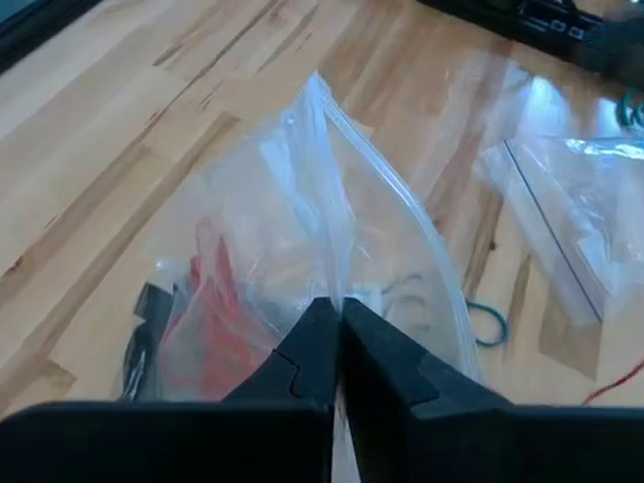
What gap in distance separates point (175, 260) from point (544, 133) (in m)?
0.371

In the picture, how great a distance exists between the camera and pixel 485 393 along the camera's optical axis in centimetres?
6.3

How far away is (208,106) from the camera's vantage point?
38.1cm

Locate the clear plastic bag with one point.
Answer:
[306, 215]

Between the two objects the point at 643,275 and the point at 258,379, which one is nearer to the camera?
the point at 258,379

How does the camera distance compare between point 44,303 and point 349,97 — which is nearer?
point 44,303

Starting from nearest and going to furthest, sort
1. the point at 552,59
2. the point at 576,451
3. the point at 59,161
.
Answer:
the point at 576,451 < the point at 59,161 < the point at 552,59

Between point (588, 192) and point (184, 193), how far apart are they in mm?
354

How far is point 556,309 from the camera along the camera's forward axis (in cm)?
34.4

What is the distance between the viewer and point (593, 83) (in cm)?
50.2

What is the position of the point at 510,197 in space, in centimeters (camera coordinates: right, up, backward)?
(16.3, 3.8, -39.3)

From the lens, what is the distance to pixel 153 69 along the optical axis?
1.284ft

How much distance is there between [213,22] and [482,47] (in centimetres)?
29.6

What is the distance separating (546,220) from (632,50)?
0.816 feet

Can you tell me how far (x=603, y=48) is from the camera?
0.492 m

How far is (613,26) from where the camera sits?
497mm

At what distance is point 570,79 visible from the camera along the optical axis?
0.497m

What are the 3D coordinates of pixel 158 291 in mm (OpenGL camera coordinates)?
(-111, -34, -287)
